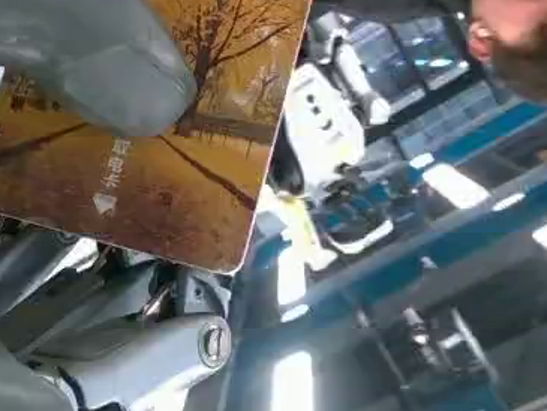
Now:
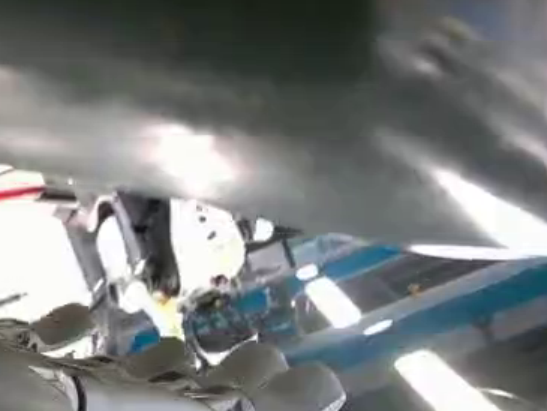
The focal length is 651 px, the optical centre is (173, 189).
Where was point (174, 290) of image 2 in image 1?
[298, 186]
